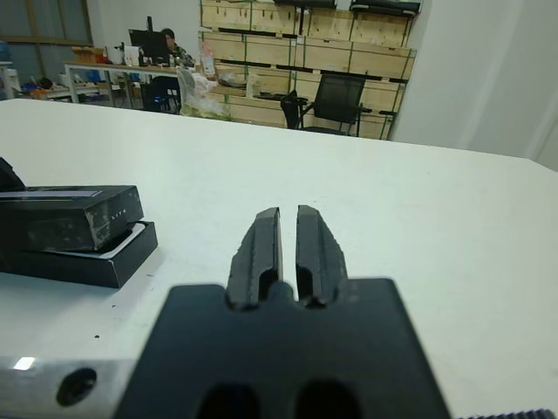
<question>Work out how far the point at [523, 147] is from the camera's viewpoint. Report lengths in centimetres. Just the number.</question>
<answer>225.9</answer>
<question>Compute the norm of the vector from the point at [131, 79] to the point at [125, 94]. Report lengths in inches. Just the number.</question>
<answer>10.0</answer>
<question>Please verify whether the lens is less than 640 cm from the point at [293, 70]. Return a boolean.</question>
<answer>true</answer>
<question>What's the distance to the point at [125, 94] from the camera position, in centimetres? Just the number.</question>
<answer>351.9</answer>
